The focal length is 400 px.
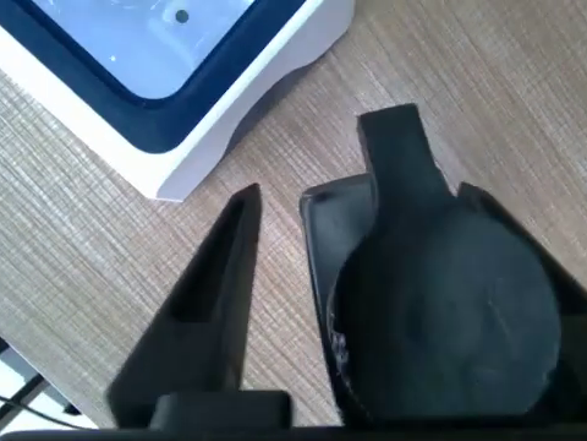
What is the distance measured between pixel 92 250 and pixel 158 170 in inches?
3.31

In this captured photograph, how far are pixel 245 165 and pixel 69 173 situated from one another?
2.98 inches

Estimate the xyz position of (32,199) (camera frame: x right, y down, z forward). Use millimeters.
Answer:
(-113, -9, 182)

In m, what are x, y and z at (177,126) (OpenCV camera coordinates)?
(-0.033, -0.027, 0.119)

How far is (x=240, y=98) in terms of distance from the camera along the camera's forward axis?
11.6 centimetres

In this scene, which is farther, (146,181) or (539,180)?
(539,180)

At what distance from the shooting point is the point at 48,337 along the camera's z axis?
7.47 inches

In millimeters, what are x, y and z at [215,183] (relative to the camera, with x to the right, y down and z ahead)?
(-34, -17, 181)

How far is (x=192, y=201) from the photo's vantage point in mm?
181

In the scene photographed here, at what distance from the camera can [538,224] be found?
181mm

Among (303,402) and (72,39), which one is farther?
(303,402)

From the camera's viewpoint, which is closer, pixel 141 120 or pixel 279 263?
pixel 141 120

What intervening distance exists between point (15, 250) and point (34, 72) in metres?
0.097

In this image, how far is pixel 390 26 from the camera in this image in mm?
172

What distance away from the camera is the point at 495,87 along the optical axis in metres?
0.174

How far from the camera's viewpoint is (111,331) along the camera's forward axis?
18.9 centimetres

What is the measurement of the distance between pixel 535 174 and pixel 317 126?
104 millimetres

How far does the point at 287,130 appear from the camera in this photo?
0.178 metres

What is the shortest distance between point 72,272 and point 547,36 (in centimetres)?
23.8

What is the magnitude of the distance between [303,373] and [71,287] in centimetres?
11.2

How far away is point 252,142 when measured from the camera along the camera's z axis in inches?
7.03
